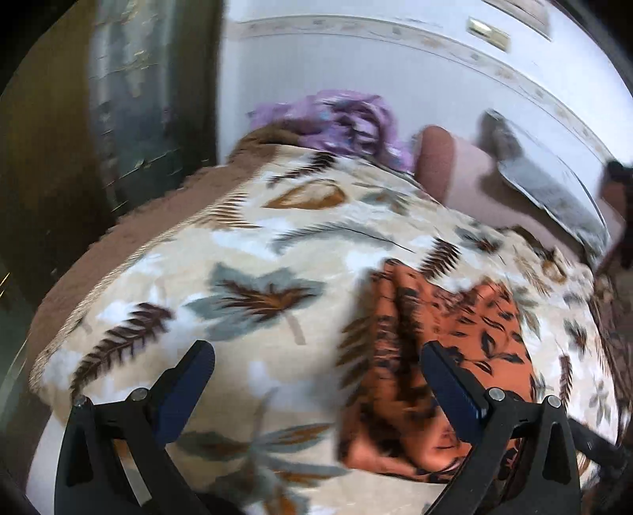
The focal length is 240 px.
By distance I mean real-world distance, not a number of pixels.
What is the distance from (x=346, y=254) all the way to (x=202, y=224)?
251 millimetres

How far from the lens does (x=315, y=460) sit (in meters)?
0.16

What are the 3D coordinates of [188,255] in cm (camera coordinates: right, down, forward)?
(-18.7, -2.5, 32.3)

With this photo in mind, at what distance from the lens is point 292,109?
0.57 meters

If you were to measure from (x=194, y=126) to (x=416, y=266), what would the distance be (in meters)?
0.99

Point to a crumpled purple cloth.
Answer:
(344, 119)

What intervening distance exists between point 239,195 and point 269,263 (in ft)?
0.71

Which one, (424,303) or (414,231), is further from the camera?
(414,231)

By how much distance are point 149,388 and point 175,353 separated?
0.05 meters

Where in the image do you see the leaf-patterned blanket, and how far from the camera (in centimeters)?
(245, 277), 31.2 centimeters

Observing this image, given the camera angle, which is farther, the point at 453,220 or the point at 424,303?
the point at 453,220

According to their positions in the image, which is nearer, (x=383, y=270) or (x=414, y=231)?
(x=383, y=270)

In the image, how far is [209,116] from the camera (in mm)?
830

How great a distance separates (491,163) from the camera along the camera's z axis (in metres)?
0.54

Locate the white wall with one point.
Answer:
(356, 60)

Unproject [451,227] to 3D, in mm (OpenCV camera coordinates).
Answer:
(331, -109, 522)

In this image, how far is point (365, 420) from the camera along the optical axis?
0.18 metres

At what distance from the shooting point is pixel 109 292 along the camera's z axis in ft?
0.80

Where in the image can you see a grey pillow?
(554, 190)

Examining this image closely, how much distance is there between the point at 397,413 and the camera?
165 mm

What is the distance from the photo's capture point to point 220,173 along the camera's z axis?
51.4 centimetres
